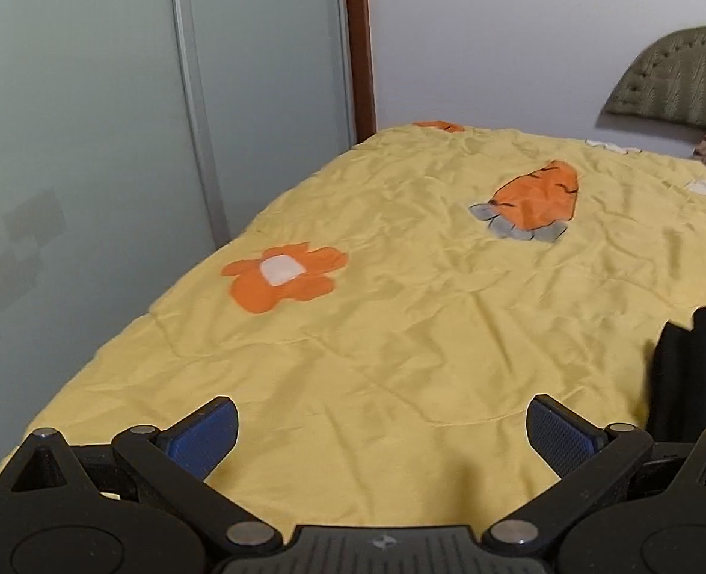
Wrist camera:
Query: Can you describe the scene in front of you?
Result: A bed with a yellow quilted cover, decorated with orange and grey designs, fills most of the view. Pale, frosted-looking panels stand along the left side, and a plain light wall is behind the bed. A dark item lies at the right edge, and a grey-green padded piece is at the upper right.
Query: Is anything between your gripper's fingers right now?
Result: No, the fingers are open and holding nothing.
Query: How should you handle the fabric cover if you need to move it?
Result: Pinch a fold and pull gently.
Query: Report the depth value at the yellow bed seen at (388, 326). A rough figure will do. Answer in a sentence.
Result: The depth at the yellow bed seen at (388, 326) is 281 millimeters.
